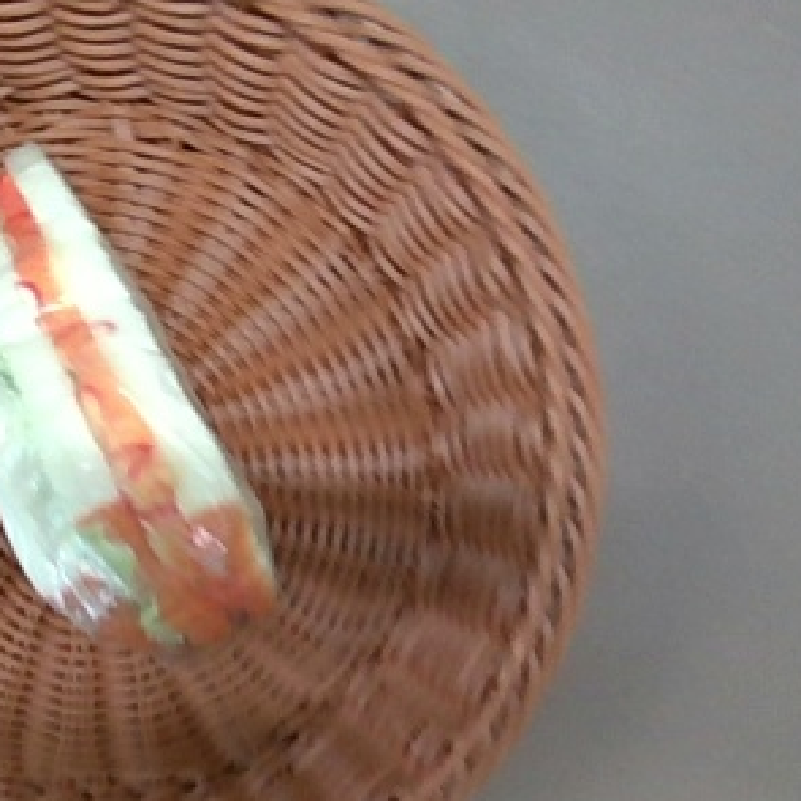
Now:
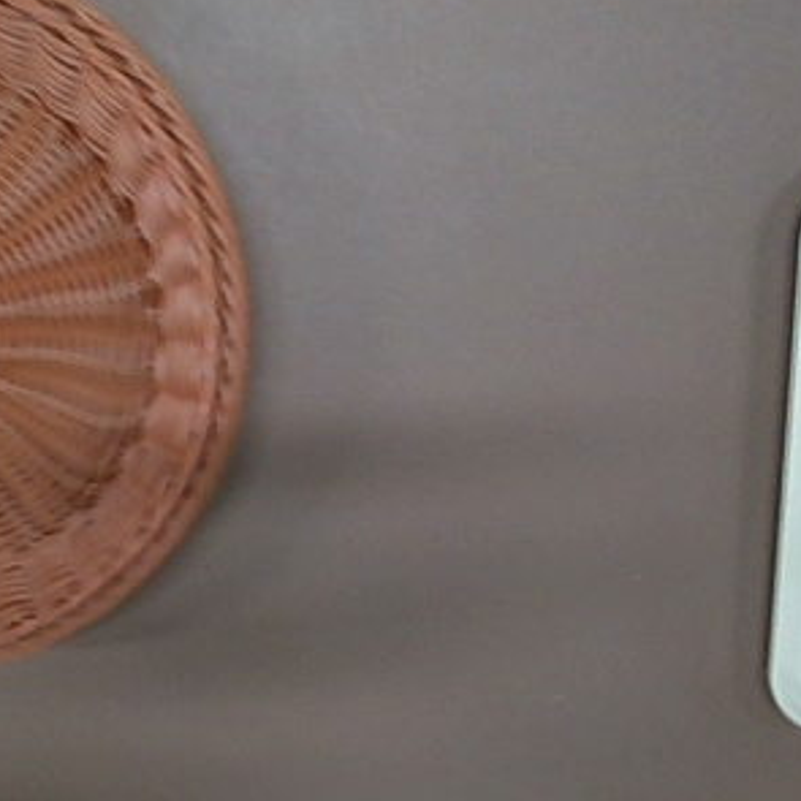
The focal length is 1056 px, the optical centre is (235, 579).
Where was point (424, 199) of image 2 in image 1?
out of view
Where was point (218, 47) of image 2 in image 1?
[573, 159]
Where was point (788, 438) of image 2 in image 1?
out of view
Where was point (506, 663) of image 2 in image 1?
out of view
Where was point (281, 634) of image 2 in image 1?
out of view
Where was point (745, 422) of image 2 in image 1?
out of view
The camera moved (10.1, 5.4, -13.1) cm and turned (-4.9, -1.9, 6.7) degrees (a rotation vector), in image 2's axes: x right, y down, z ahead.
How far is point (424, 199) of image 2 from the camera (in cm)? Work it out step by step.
Same point in image 1: out of view, so can't triangulate
Depth by eye ≈ 44.5 cm
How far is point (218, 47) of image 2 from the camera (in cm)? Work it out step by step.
Same point in image 1: (573, 159)
Lens distortion: small
Without the rotation = (573, 159) rotated by (4.9, 1.9, -6.7) degrees = (567, 4)
Parallax in x = 567 − 218 = 349 px
Pixels from centre = 567 − 235 = 332 px
Depth = (focal length × move right − pixels from centre × move ahead) / parallax = (1056 × 10.1 − 332 × (-13.1)) / 349 = (10665.6 − (-4349.2)) / 349 = 15014.8 / 349 = 43.0 cm
